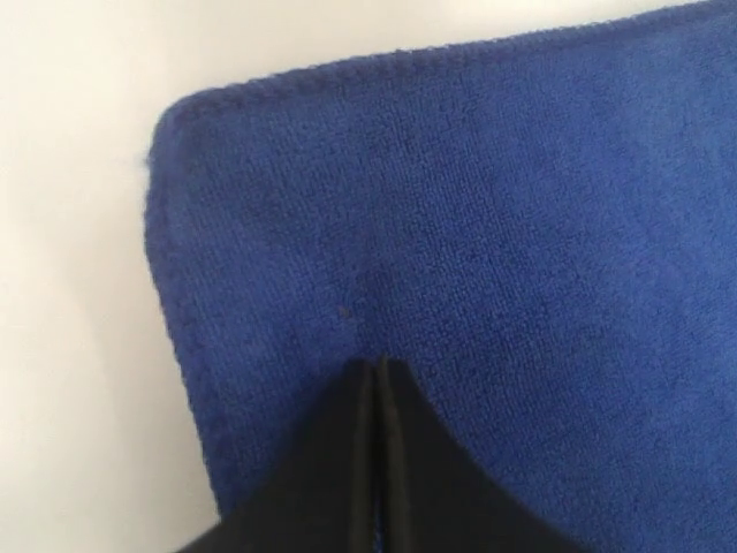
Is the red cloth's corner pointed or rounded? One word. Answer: Rounded, though the cloth is blue.
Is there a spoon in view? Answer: No, there is no spoon in view.
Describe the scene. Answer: A blue cloth with a stitched edge and a rounded corner lies on a plain, pale surface. The dark tip of what looks like the gripper reaches in from the bottom of the view.
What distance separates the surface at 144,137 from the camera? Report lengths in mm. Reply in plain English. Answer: In this image, the depth of the surface at 144,137 is roughly 130 millimetres.
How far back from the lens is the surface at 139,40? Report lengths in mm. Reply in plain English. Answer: The range from the camera to the surface at 139,40 is 134 millimetres.
